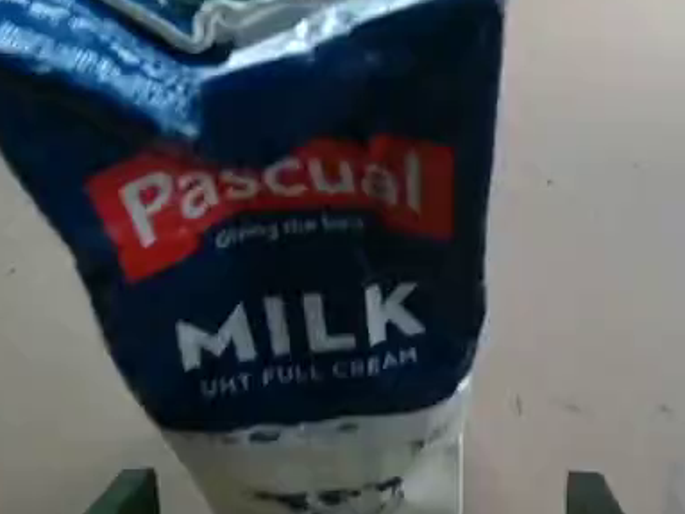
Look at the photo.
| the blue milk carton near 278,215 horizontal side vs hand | left |
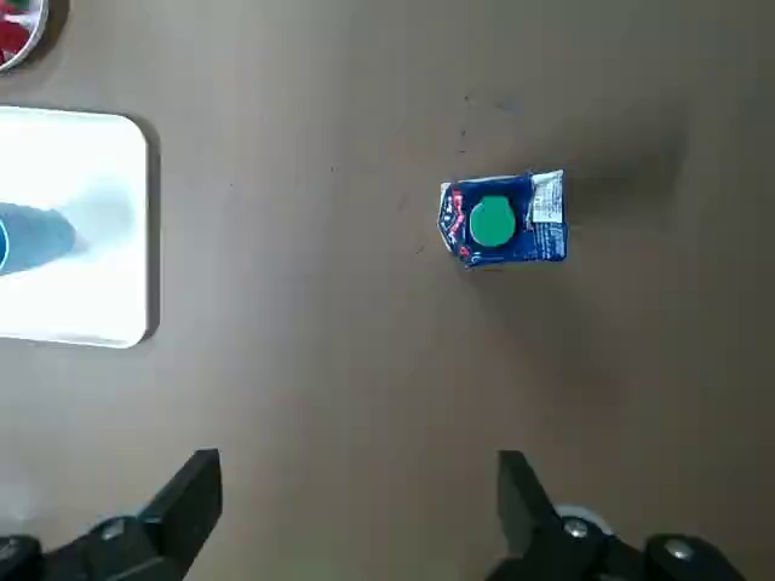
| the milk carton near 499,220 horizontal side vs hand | right |
